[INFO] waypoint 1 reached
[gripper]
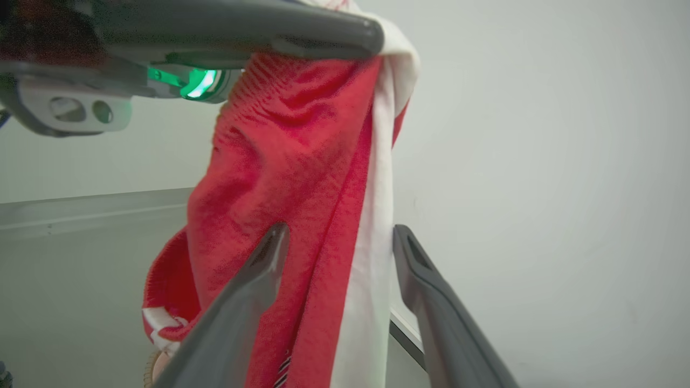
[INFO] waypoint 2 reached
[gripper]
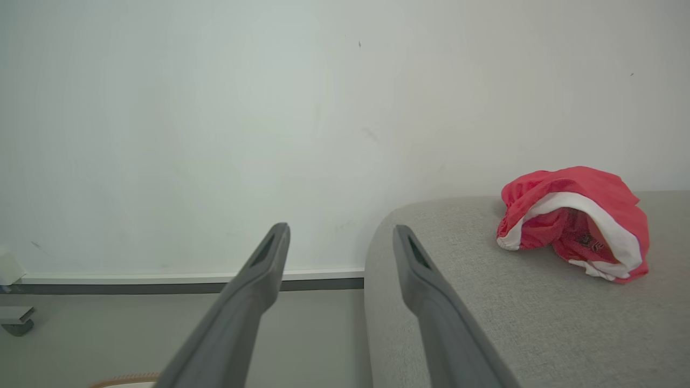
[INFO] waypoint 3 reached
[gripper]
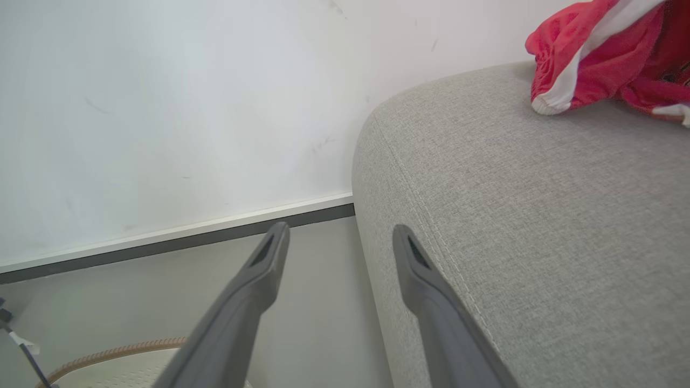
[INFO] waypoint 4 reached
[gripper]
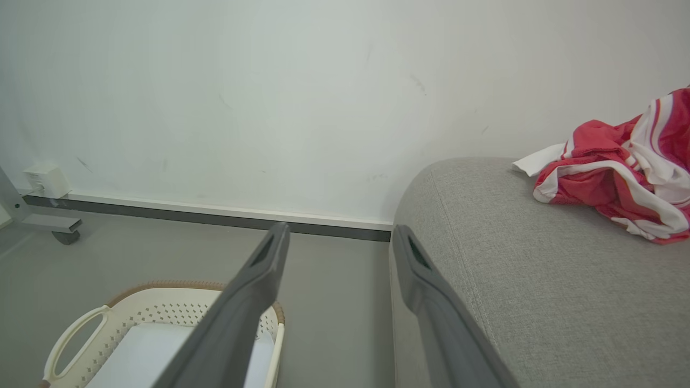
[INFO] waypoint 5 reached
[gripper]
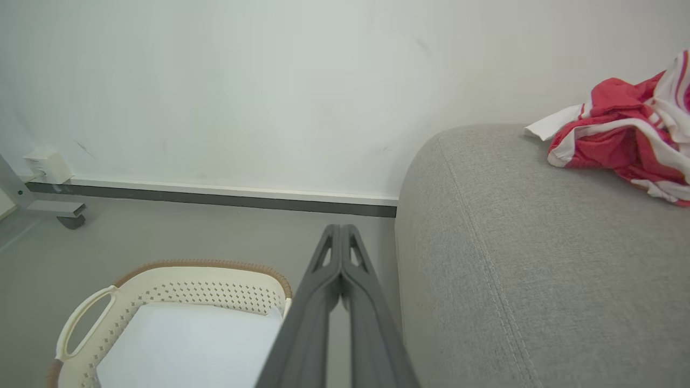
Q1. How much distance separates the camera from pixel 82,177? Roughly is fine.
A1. approximately 80 centimetres

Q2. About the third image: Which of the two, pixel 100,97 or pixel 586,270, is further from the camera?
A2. pixel 100,97

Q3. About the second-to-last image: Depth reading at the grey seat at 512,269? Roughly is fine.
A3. approximately 25 centimetres

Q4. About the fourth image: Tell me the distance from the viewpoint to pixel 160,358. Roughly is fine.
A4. approximately 42 centimetres

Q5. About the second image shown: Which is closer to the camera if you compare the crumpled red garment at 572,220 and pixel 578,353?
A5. pixel 578,353

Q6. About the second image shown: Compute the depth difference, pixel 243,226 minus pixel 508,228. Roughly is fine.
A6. approximately 36 centimetres

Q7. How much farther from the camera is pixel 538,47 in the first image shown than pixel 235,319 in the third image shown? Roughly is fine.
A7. 38 centimetres

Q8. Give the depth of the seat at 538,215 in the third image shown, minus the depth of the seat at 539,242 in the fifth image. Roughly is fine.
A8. -8 centimetres

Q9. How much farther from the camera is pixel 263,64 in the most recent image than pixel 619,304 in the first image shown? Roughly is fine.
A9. 14 centimetres

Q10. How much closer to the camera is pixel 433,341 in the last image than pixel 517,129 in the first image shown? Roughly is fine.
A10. 23 centimetres

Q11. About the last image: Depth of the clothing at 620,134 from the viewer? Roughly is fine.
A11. approximately 24 centimetres

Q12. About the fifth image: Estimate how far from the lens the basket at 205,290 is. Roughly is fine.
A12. approximately 49 centimetres

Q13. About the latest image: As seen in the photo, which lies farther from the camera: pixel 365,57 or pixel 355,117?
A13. pixel 355,117

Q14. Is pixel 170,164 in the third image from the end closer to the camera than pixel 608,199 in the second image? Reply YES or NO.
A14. NO

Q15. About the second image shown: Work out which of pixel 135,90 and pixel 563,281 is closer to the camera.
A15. pixel 563,281

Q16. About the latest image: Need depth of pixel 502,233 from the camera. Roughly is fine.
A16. approximately 25 centimetres

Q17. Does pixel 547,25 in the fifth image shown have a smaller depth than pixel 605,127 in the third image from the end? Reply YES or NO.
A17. NO

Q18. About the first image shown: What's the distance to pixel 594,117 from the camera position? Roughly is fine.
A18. approximately 41 centimetres

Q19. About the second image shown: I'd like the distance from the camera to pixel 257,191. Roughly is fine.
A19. approximately 61 centimetres

